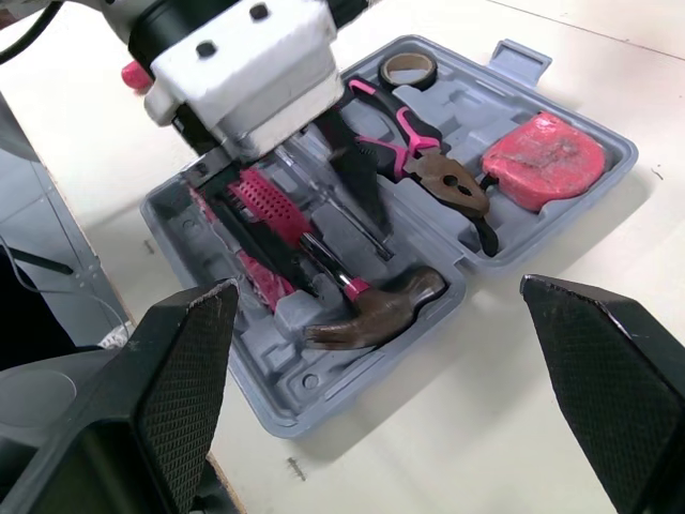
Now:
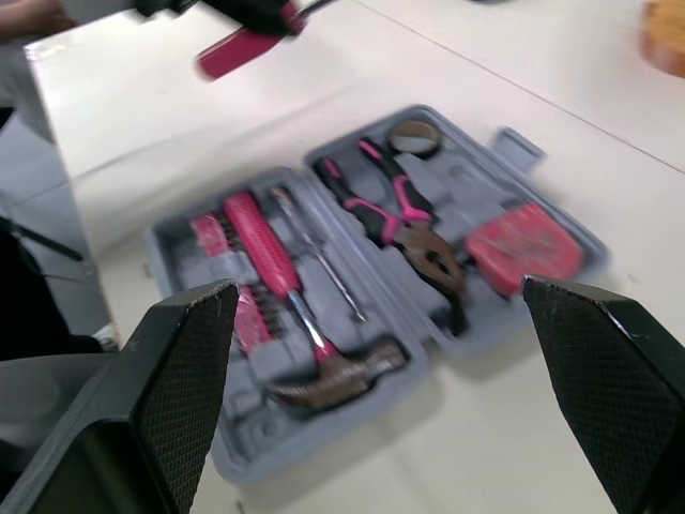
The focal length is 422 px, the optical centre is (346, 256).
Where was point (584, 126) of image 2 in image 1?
[581, 34]
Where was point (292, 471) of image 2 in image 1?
[343, 417]
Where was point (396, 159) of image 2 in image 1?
[393, 92]
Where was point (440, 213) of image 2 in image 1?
[449, 138]
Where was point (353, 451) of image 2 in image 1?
[403, 387]
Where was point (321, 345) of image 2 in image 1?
[350, 286]
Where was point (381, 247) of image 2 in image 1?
[394, 181]
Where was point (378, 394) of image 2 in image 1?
[422, 325]
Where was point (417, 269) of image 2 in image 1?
[436, 195]
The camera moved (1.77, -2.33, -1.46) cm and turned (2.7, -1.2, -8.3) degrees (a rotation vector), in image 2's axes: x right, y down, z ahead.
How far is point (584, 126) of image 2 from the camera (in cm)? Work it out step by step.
In image 1: (581, 34)
Lens distortion: small
Corrected for the turn = (581, 34) rotated by (-2.7, 1.2, 8.3) degrees = (616, 92)
Shift in y = 92 - 126 = -34 px
Pixels from centre = 92 - 256 = -164 px
Depth = (focal length * move down - pixels from centre * move ahead) / shift = (422 * (-2.33) - (-164) * (-1.46)) / (-34) = (-983.26 - 239.44) / (-34) = -1222.7 / (-34) = 36.0 cm
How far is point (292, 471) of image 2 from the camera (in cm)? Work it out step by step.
In image 1: (343, 417)
Lens distortion: small
Corrected for the turn = (343, 417) rotated by (-2.7, 1.2, 8.3) degrees = (327, 439)
Shift in x = 327 - 292 = 35 px
Pixels from centre = 327 - 346 = -19 px
Depth = (focal length * move right - pixels from centre * move ahead) / shift = (422 * 1.77 - (-19) * (-1.46)) / 35 = (746.94 - 27.74) / 35 = 719.2 / 35 = 20.5 cm
